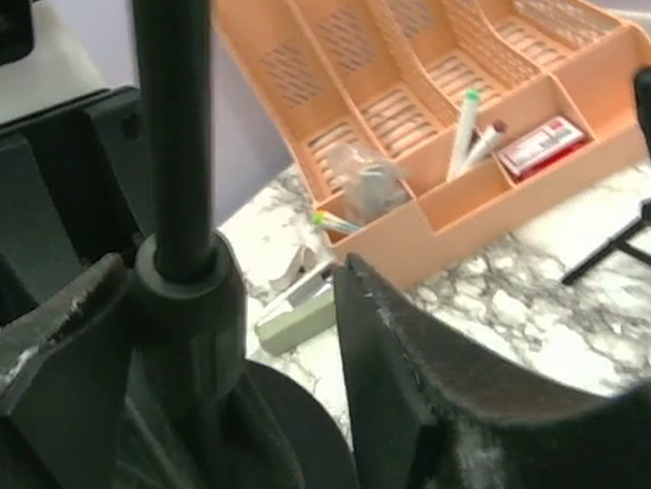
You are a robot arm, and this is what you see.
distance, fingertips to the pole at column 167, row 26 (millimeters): 76
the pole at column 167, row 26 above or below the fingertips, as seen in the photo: above
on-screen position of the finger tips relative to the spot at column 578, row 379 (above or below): above
